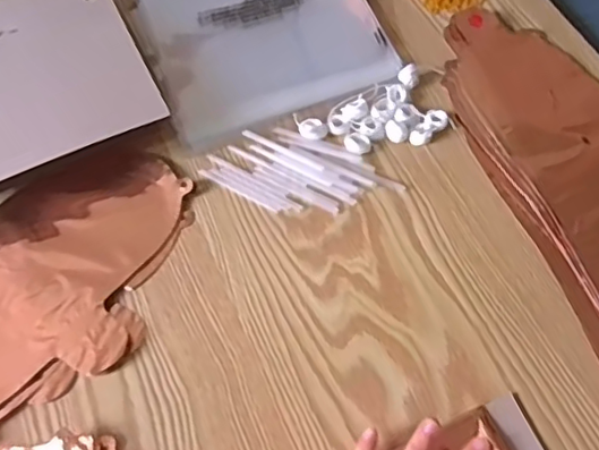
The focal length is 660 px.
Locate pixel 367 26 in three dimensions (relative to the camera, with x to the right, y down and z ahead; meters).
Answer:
(0.067, -0.194, 0.636)

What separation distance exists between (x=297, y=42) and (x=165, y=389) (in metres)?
0.335

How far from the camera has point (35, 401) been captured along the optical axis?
492 millimetres

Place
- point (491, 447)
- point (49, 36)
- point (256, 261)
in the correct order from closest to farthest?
point (491, 447) → point (256, 261) → point (49, 36)

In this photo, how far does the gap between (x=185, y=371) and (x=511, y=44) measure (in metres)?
0.407

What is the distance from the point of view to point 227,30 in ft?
2.111

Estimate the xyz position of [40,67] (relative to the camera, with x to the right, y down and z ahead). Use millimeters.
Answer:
(-224, -139, 615)

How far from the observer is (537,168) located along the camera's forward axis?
0.535 m

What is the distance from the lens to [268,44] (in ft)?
2.067

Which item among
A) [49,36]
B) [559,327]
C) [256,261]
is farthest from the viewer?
[49,36]

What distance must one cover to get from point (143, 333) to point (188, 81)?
9.40 inches

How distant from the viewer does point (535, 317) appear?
47.8cm

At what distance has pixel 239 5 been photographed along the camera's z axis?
658 mm

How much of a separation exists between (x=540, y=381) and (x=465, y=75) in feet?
0.931

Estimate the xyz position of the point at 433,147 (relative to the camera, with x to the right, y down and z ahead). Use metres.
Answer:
(0.117, -0.067, 0.562)

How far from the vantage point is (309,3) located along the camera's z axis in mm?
653

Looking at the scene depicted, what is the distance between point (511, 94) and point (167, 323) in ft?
1.152

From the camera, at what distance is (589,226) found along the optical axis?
0.505 meters

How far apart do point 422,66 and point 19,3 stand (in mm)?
377

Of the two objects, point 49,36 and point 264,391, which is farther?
point 49,36

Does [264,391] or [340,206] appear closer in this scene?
[264,391]

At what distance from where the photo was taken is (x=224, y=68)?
62.2 centimetres

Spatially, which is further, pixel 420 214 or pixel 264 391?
pixel 420 214
